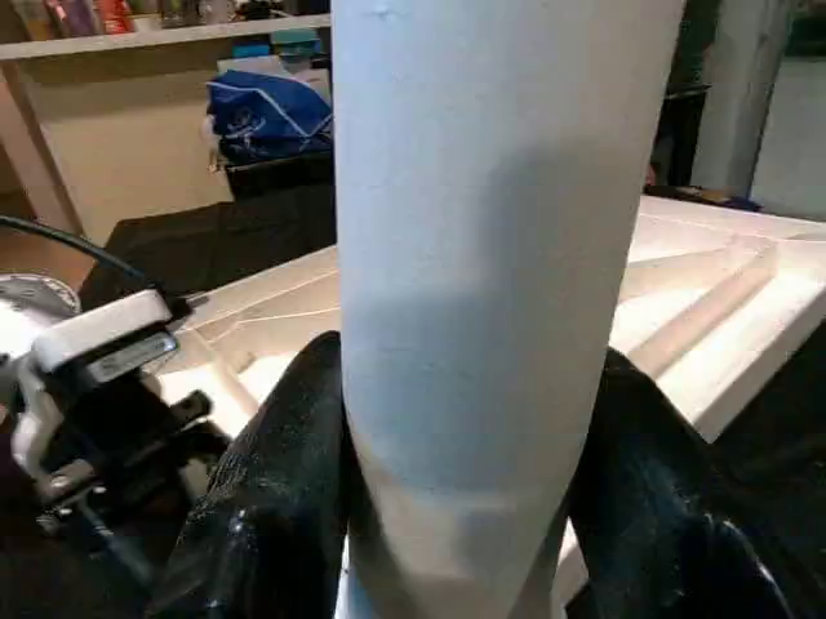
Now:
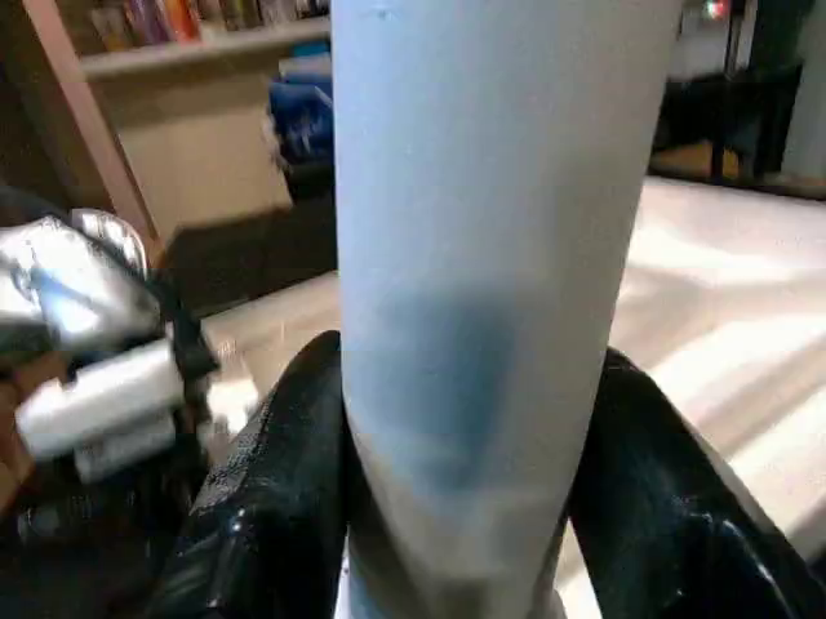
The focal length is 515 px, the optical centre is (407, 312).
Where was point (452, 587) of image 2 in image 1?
moved
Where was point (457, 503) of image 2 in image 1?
moved
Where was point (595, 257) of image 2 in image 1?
on the gripper
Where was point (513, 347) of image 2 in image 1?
moved
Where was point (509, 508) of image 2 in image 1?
on the gripper
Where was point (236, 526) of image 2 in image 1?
on the gripper
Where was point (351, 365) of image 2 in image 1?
on the gripper
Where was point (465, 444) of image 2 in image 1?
moved
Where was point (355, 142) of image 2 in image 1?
on the gripper
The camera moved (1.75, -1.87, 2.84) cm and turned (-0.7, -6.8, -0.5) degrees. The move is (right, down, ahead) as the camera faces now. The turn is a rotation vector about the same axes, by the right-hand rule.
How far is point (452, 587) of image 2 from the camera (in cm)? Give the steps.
In image 1: it moved, so can't triangulate
Depth: about 8.2 cm
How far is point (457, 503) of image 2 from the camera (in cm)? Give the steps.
In image 1: it moved, so can't triangulate
Depth: about 7.5 cm
